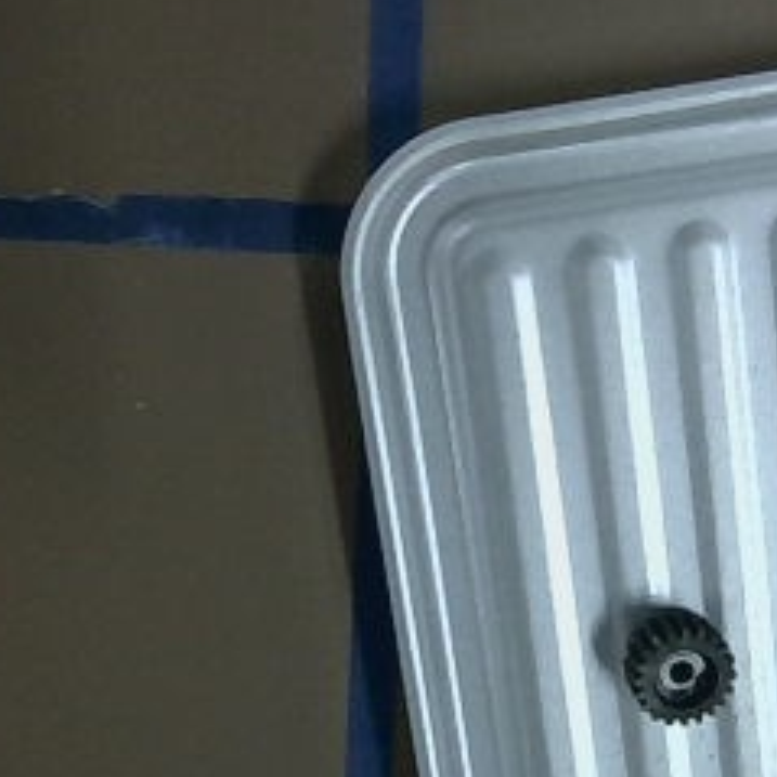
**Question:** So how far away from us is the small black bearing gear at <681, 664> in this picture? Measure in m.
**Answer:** 0.310

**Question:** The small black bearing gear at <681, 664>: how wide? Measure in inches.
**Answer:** 0.8

